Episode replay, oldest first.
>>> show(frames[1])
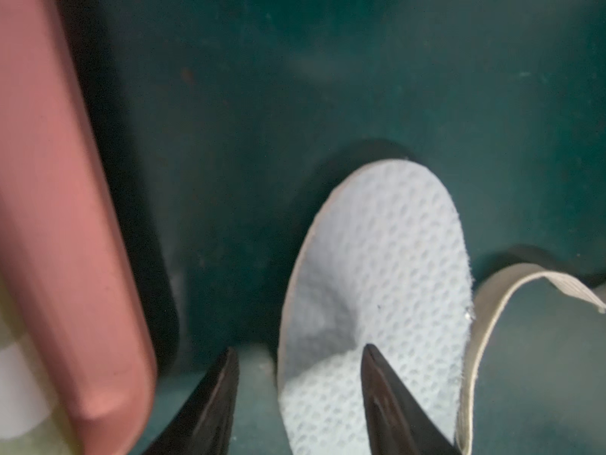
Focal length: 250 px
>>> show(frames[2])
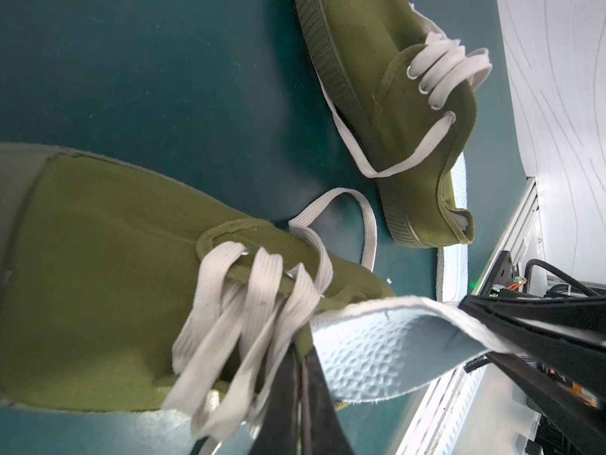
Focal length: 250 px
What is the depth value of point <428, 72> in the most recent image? Approx. 15.2 centimetres.
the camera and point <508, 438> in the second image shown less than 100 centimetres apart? Yes.
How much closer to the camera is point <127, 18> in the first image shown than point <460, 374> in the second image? 32.6 centimetres.
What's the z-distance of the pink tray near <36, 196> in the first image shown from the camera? Approx. 6.5 centimetres.
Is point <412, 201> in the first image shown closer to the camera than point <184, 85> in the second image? Yes.
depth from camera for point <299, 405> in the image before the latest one Approx. 10.0 centimetres.
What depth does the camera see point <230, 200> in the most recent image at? Approx. 16.4 centimetres.
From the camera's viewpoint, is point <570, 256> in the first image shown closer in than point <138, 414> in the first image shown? No.
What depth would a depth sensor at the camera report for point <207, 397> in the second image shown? Approx. 8.7 centimetres.
